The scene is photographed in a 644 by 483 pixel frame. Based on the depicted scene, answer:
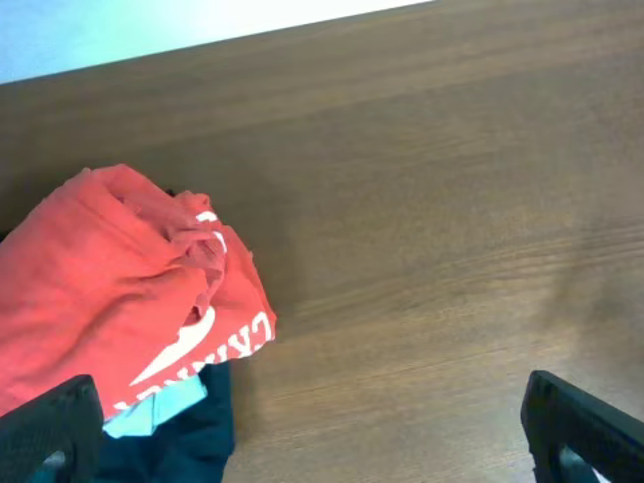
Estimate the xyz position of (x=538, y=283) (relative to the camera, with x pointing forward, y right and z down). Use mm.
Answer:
(483, 239, 47)

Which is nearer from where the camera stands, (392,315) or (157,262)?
(157,262)

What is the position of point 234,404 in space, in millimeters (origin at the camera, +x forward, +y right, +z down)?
(448, -91, 168)

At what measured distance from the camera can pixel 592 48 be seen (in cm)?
58.8

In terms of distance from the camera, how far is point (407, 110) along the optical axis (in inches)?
22.13

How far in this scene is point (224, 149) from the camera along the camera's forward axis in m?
0.55

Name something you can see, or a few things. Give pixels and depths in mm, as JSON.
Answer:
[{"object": "dark navy garment", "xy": [191, 436], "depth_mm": 390}, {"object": "pale blue scrap", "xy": [154, 408], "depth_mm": 404}]

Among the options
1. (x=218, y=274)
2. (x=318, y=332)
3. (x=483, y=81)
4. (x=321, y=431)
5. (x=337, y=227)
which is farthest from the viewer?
(x=483, y=81)

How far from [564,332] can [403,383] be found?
18.2 centimetres

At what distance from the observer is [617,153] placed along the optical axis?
534 millimetres

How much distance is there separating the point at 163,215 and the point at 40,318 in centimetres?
13.0

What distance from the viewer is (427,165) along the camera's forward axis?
0.54 m

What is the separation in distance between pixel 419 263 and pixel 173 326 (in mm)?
272

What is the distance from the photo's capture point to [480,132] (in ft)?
1.80

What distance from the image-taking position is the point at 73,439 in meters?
0.08

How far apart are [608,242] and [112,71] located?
2.192ft

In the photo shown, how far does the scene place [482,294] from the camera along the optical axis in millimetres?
481

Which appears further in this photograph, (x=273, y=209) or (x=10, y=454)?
(x=273, y=209)
